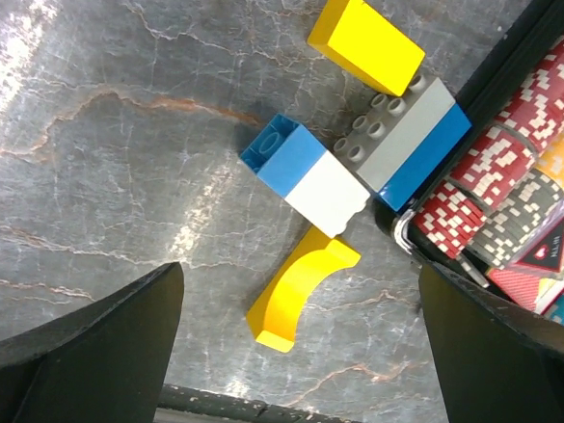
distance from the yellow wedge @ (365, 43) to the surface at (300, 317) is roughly 6.8 in
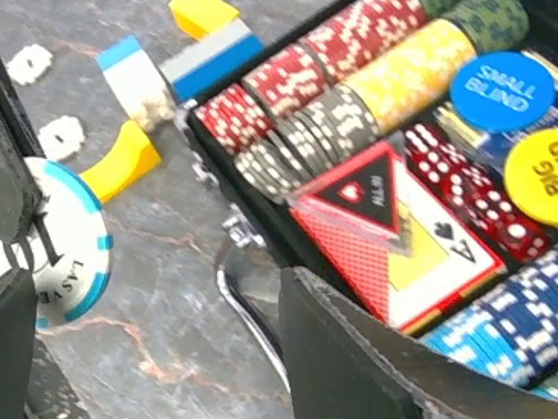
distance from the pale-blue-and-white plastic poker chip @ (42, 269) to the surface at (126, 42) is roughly 13.6 in
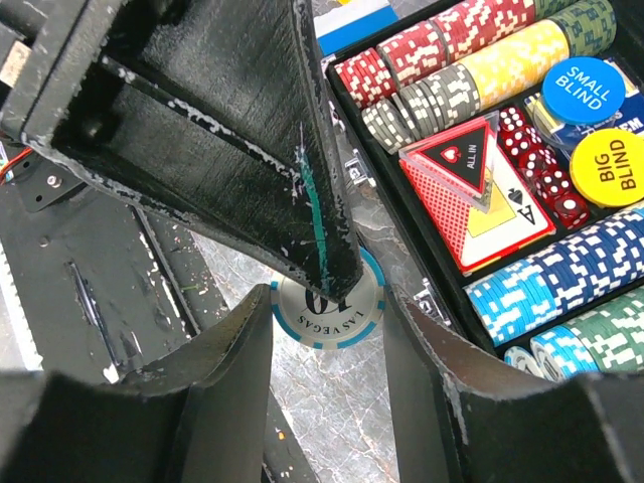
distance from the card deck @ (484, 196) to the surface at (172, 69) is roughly 8.9 in
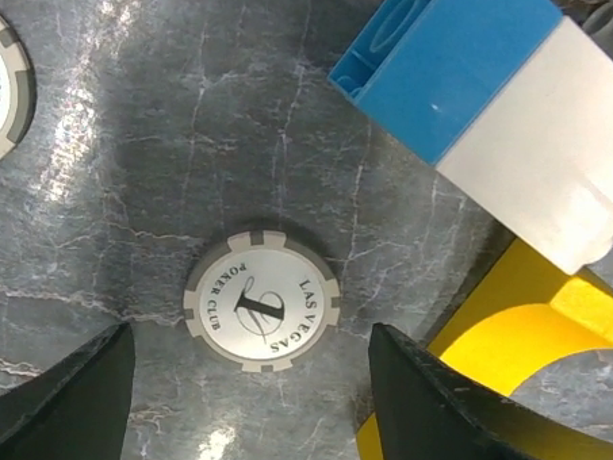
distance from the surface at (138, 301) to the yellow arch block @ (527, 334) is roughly 3.8 in
